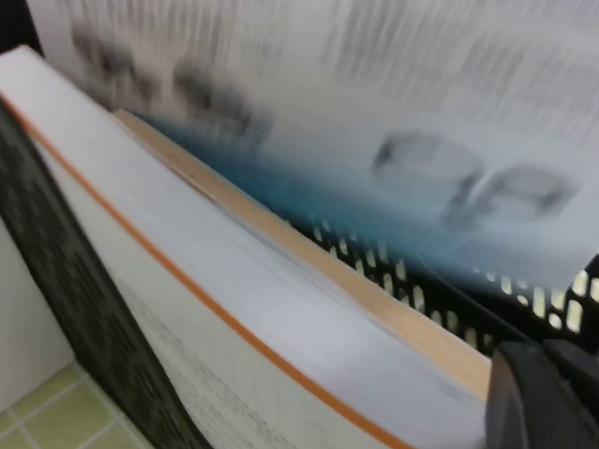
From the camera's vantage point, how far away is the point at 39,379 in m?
0.445

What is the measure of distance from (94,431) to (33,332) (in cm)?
8.2

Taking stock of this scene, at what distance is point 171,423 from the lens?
0.311 m

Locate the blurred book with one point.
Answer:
(382, 106)

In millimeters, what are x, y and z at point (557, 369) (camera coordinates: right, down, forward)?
(42, 24, 100)

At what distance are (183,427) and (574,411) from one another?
238 millimetres

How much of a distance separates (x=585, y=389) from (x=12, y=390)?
0.425 m

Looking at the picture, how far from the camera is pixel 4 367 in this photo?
41.3cm

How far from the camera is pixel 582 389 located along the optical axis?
0.094 meters

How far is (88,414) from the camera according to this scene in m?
0.438

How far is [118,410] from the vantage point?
440mm

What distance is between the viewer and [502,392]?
0.107m

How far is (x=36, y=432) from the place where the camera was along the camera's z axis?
16.87 inches

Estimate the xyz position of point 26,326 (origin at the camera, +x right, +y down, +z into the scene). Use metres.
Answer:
(-0.179, 0.067, 0.405)
